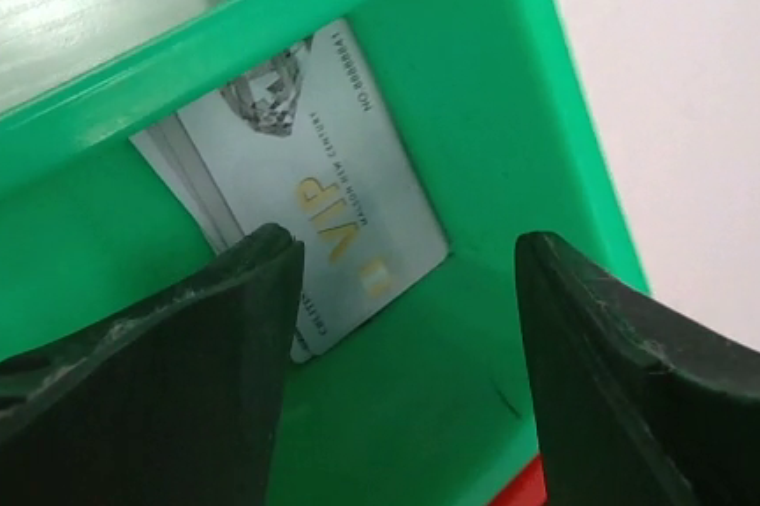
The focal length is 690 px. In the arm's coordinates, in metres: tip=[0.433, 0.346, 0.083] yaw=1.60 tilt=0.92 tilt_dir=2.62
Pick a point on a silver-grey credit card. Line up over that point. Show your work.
Silver-grey credit card: pixel (326, 204)
Spot straight below the gripper: (316, 205)
Error right in the picture ~ 0.003 m
Error up in the picture ~ 0.000 m
Picture right, in the arm's axes = (cos(yaw), sin(yaw)) = (cos(1.60), sin(1.60)) = (-0.029, 1.000)
Picture up, in the arm's axes = (-sin(yaw), cos(yaw)) = (-1.000, -0.029)
Move = error right * picture right + error up * picture up = 0.003 * (-0.029, 1.000) + 0.000 * (-1.000, -0.029) = (0.000, 0.003) m
New position = tip + move = (0.433, 0.346) + (0.000, 0.003) = (0.433, 0.349) m
Distance to move = sqrt(0.000**2 + 0.003**2) = 0.003 m
Lined up before moving (within 0.02 m)? 0.003 < 0.02, so yes
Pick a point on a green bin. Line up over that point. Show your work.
Green bin: pixel (549, 139)
Spot straight below the gripper: (316, 205)
Error right in the picture ~ 0.025 m
Error up in the picture ~ 0.022 m
Picture right, in the arm's axes = (cos(yaw), sin(yaw)) = (cos(1.60), sin(1.60)) = (-0.029, 1.000)
Picture up, in the arm's axes = (-sin(yaw), cos(yaw)) = (-1.000, -0.029)
Move = error right * picture right + error up * picture up = 0.025 * (-0.029, 1.000) + 0.022 * (-1.000, -0.029) = (-0.023, 0.024) m
New position = tip + move = (0.433, 0.346) + (-0.023, 0.024) = (0.410, 0.370) m
Distance to move = sqrt((-0.023)**2 + 0.024**2) = 0.033 m
Lined up before moving (within 0.02 m)? 0.033 >= 0.02, so no
